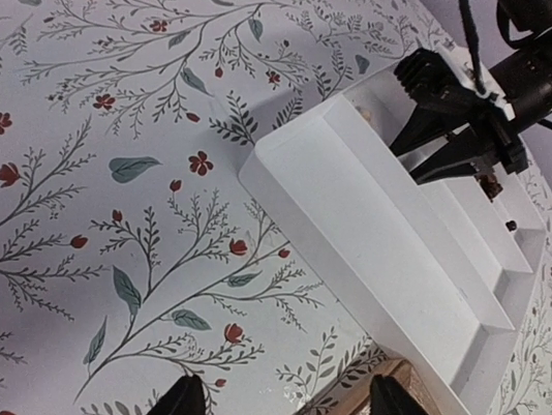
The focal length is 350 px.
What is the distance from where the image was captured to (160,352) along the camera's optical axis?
0.18 metres

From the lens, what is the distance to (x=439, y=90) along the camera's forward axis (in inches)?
6.94

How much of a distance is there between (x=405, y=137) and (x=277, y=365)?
8.23 inches

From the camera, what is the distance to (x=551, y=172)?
0.48 meters

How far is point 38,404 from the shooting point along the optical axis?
0.454 ft

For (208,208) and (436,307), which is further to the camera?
(436,307)

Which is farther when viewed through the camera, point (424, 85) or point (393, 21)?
point (393, 21)

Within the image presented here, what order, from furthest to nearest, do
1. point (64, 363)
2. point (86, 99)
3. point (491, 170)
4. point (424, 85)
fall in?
1. point (491, 170)
2. point (86, 99)
3. point (424, 85)
4. point (64, 363)

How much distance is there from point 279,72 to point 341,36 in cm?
11.3

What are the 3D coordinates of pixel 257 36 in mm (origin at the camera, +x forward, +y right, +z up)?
(294, -17, 154)

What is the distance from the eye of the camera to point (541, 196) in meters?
0.43

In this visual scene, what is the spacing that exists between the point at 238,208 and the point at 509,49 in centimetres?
54.1

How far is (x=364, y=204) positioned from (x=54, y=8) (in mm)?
304

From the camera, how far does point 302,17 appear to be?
0.33 metres

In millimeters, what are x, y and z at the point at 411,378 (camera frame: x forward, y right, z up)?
(206, 91, -115)

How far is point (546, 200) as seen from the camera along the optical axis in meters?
0.44

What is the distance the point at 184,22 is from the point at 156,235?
0.19m

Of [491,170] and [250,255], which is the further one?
[491,170]

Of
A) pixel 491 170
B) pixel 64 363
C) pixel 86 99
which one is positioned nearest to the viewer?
pixel 64 363

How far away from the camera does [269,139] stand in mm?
222

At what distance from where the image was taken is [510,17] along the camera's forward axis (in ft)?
0.65

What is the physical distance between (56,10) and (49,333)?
24.5 centimetres

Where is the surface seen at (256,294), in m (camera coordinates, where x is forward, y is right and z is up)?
(0.212, -0.012, -0.053)
